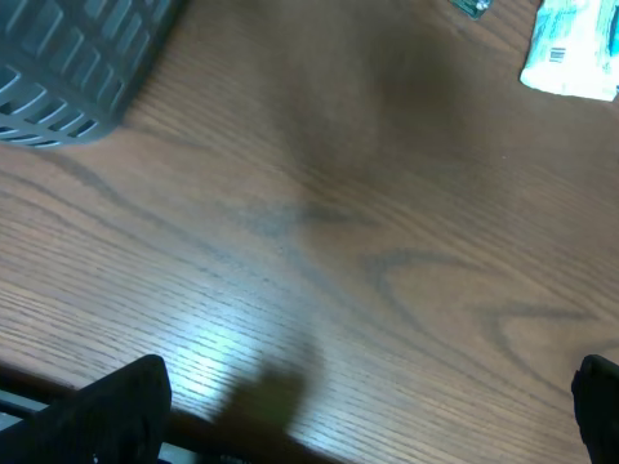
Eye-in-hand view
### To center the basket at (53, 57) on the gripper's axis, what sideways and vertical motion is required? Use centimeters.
left: 14.5cm / up: 6.1cm

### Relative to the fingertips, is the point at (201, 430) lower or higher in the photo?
lower

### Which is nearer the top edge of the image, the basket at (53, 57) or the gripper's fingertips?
the basket at (53, 57)

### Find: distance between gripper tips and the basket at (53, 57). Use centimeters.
20.8cm

